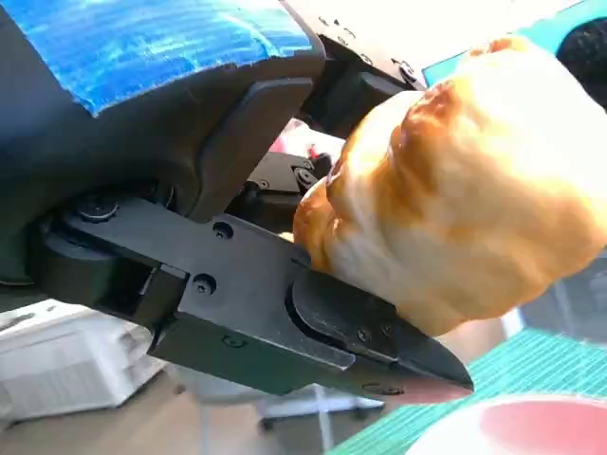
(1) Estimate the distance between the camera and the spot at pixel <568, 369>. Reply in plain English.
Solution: Along the camera's viewing axis, the spot at pixel <568, 369> is 17.0 in out.
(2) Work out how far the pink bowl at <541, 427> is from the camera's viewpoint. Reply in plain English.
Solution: Measured from the camera, the pink bowl at <541, 427> is 11.0 in away.
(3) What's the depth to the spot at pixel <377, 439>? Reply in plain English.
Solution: The camera is separated from the spot at pixel <377, 439> by 17.1 in.
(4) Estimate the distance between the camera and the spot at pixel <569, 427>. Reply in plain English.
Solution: Along the camera's viewing axis, the spot at pixel <569, 427> is 10.6 in out.
